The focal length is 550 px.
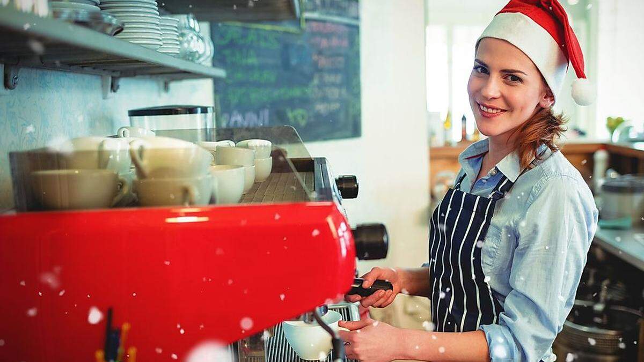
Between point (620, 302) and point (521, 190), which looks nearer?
point (521, 190)

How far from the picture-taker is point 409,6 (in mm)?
3002

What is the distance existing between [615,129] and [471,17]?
199cm

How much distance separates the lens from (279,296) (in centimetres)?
68

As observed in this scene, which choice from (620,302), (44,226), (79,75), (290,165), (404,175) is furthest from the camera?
(404,175)

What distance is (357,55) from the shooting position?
2.99 metres

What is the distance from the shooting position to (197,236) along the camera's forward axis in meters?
0.65

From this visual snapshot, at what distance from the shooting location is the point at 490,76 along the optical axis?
3.91 ft

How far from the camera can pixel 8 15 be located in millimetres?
528

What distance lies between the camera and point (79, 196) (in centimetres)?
67

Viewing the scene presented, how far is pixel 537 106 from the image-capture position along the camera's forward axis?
1244 millimetres

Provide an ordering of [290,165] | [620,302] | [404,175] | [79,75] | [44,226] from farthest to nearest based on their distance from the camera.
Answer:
1. [404,175]
2. [620,302]
3. [79,75]
4. [290,165]
5. [44,226]

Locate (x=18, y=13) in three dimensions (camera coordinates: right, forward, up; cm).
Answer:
(-30, 54, 16)

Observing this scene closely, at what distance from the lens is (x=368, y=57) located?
300cm

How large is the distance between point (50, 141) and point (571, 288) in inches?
41.8

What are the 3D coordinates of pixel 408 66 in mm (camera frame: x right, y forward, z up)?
(467, 3004, 619)

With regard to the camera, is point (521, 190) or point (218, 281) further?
point (521, 190)

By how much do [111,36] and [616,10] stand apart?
4.35m

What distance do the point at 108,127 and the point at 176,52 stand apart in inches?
10.5

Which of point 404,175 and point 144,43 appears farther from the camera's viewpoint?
point 404,175

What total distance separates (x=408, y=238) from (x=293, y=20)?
1.37 meters

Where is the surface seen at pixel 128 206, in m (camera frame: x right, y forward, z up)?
(-0.24, 0.70, -0.03)

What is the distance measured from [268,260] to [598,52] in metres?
4.31
